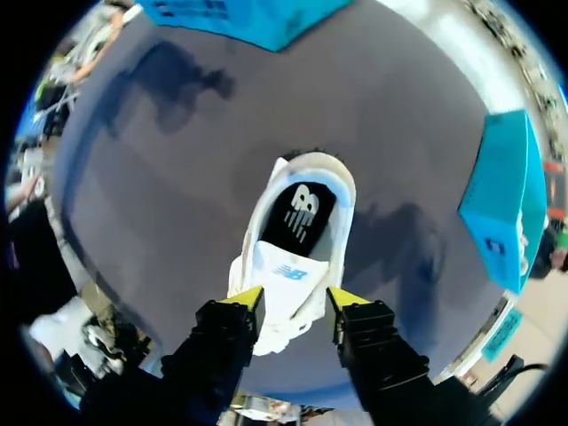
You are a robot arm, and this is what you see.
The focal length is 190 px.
How far is the dark insole located at (302, 214) from me, looking through this camera in inches? Answer in a sentence. Answer: The z-distance from the camera to the dark insole located at (302, 214) is 7.9 inches.
the depth at the spot at pixel (360, 287) in inches? Answer in a sentence. Answer: From where the picture was taken, the spot at pixel (360, 287) is about 10.6 inches away.
Out of the spot at pixel (214, 185) and the spot at pixel (319, 160), which is closer in? Answer in a sentence. Answer: Comparing the spot at pixel (214, 185) and the spot at pixel (319, 160), the smaller distance from the camera belongs to the spot at pixel (319, 160).
Report the point-to-point distance between the spot at pixel (360, 287) and the white tongue located at (285, 272). In inches, please. Answer in a sentence. Answer: From the spot at pixel (360, 287) to the white tongue located at (285, 272) it is 6.8 inches.
So how much further back is the spot at pixel (331, 373) than the spot at pixel (360, 66), then in inches? Answer in a sentence. Answer: The front-to-back separation from the spot at pixel (360, 66) back to the spot at pixel (331, 373) is 4.3 inches.
Tell me the distance from the viewpoint to the white tongue located at (285, 272). In inches, please. Answer in a sentence. Answer: In camera coordinates, the white tongue located at (285, 272) has a depth of 6.0 inches.
Give me the range from the camera to the spot at pixel (284, 172). In inches, please. Answer in a sentence. Answer: The depth of the spot at pixel (284, 172) is 5.7 inches.
